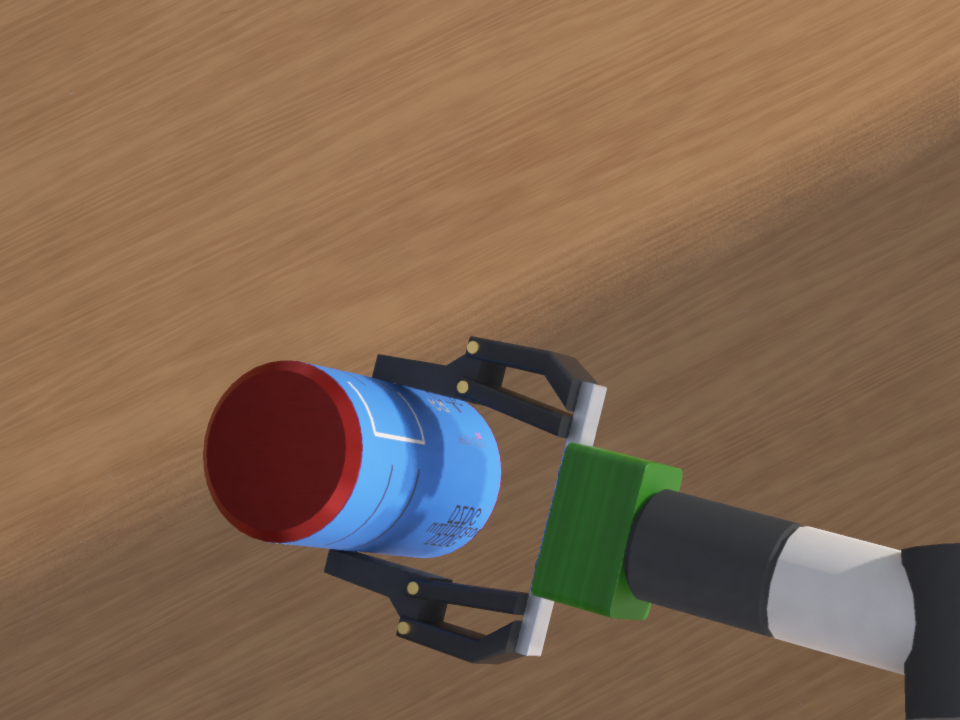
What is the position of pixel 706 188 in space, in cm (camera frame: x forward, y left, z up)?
(211.5, -17.1, 12.9)

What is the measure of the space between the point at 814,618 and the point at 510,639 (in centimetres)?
11.9

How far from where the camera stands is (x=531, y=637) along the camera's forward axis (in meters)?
1.013

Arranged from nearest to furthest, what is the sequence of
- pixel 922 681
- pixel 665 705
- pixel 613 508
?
1. pixel 922 681
2. pixel 613 508
3. pixel 665 705

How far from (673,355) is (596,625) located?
0.688 feet

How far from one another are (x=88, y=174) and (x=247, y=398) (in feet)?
3.707

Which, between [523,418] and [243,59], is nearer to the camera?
[523,418]

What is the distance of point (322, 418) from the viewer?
99.8 centimetres

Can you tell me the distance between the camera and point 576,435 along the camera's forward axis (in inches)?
39.93

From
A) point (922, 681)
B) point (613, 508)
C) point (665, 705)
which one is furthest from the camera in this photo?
point (665, 705)

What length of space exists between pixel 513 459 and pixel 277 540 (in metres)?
1.081

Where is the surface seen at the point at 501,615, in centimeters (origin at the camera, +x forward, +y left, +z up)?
(206.3, -1.6, -18.8)

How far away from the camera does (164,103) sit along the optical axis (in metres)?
2.122

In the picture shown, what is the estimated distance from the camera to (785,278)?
2105 millimetres

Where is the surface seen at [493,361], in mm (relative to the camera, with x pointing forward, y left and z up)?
(1025, -5, -1)

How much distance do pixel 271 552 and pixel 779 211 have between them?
0.459m

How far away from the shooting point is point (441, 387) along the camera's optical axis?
1.035 meters

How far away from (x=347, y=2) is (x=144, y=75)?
16.4cm

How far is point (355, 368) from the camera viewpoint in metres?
2.091

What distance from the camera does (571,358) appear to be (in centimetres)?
103.1

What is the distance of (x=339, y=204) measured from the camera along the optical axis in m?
2.111

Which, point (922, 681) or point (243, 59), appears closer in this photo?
point (922, 681)
